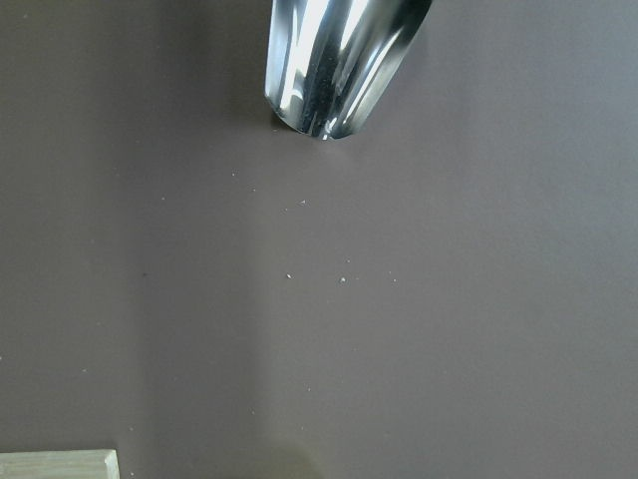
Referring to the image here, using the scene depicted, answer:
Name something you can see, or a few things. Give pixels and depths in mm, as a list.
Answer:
- metal scoop (335, 61): 304 mm

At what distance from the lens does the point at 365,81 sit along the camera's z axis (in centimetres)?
30.7

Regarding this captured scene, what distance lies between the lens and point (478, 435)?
1.149 feet

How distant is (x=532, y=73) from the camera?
0.322 m

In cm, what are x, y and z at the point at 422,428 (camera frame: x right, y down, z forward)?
(7.7, 14.5, 35.0)

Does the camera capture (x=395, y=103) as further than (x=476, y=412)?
No

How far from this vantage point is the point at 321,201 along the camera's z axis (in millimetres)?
334

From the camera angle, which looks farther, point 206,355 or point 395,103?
point 206,355

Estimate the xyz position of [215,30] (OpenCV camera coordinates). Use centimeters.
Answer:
(-7.3, -14.6, 32.3)

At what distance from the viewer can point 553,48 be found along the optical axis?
1.051ft

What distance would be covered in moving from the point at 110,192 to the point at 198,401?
170 millimetres

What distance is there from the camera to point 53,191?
0.336m

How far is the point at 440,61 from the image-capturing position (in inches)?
12.70

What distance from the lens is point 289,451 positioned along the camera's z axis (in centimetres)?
35.4

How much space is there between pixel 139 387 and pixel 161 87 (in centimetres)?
22.3

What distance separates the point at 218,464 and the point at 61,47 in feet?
1.079

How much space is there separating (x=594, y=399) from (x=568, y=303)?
3.05 inches
